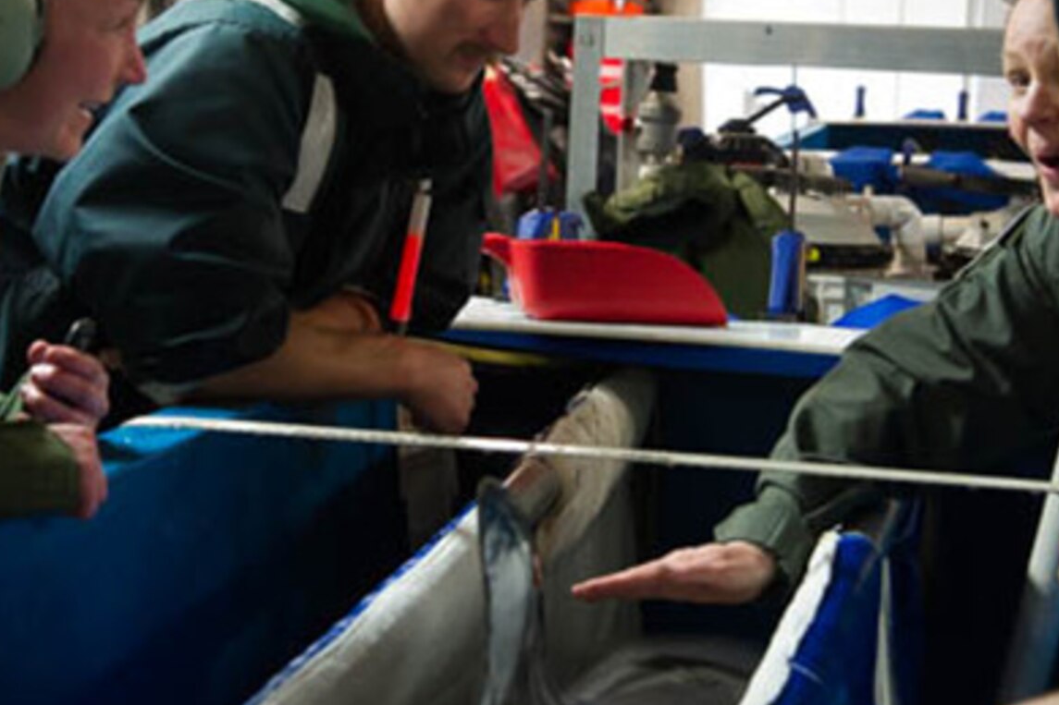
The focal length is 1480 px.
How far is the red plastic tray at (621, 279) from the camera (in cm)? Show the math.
Opposite edges: (484, 237), (727, 323)
Real span parallel to the image plane ≈ 38.0 cm
Span in the image = √((727 − 484)² + (323 − 237)²) = 258 px
Distance = focal length × real span / span in the image = 1480 × 38.0 / 258 = 218.0 cm
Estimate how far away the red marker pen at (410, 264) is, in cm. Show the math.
Opposite edges: (423, 180), (397, 333)
Real span parallel to the image plane ≈ 20.5 cm
Span in the image = √((423 − 397)² + (333 − 180)²) = 155 px
Distance = focal length × real span / span in the image = 1480 × 20.5 / 155 = 195.7 cm
